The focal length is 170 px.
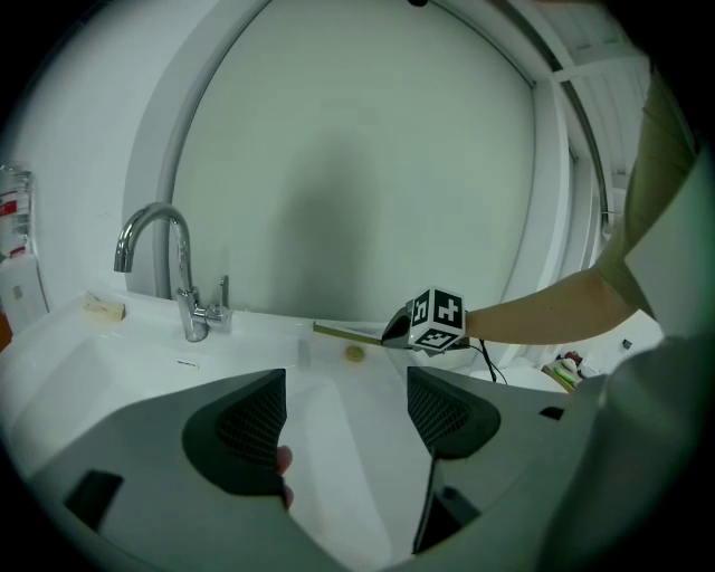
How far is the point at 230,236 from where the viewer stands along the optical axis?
0.390 m

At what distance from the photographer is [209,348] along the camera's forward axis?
0.263 m

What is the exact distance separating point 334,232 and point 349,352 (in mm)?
315

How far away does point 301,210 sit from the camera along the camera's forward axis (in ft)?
1.347

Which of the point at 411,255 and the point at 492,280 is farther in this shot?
the point at 492,280

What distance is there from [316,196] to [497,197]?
67.2 cm

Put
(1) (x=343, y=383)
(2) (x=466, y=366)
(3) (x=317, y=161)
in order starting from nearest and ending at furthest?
(1) (x=343, y=383) < (3) (x=317, y=161) < (2) (x=466, y=366)

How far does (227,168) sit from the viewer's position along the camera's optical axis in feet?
1.061

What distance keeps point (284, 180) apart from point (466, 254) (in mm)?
637

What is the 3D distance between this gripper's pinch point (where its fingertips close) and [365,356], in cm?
29.8

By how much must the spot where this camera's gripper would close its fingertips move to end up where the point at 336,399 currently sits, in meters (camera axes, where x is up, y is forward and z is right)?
(-0.146, 0.154, -0.041)

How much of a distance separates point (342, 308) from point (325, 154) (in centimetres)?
45.1

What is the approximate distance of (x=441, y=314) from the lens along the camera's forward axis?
0.225 m

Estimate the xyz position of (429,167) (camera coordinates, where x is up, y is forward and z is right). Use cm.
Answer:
(36.1, 42.1, 22.2)

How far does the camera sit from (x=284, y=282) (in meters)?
0.472

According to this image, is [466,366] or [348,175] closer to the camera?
[348,175]

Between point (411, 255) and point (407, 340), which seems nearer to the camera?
point (407, 340)

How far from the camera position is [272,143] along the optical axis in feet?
1.072

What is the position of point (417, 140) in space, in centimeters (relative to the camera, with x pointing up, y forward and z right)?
(43.0, 38.5, 18.0)

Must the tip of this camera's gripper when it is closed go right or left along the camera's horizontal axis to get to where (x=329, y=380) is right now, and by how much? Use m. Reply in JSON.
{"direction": "left", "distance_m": 0.060}

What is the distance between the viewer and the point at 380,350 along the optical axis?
41.2cm

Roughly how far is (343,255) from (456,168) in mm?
470

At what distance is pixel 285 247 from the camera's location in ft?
1.438

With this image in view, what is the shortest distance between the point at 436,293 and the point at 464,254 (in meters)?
0.438

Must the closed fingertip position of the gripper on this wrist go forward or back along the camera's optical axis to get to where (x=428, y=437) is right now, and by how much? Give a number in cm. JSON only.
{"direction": "back", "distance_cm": 4.6}

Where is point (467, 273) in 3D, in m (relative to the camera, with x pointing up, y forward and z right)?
(0.052, 0.584, 0.434)

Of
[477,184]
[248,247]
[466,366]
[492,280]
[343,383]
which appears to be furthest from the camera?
[466,366]
